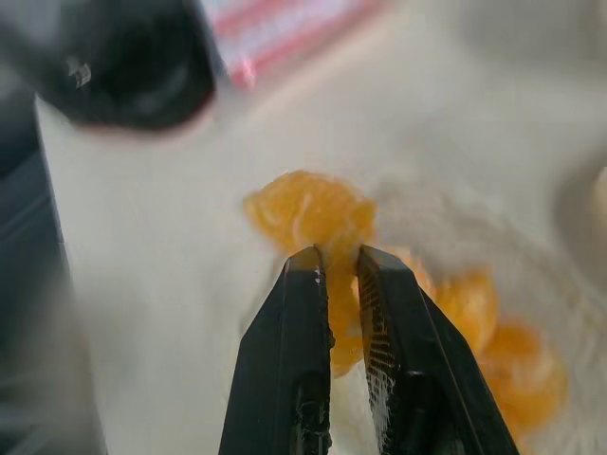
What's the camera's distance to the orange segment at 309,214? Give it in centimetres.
11.0 cm.

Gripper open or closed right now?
Nearly closed, small gap at tips

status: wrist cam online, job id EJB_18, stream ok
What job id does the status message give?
EJB_18

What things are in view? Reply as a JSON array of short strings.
["black gripper fingers", "orange citrus segments", "clear plate", "white table", "dark rounded object", "red and white striped item"]

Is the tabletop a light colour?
Yes, the tabletop is whitish.

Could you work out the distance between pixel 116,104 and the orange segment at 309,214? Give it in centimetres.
35.6 cm.

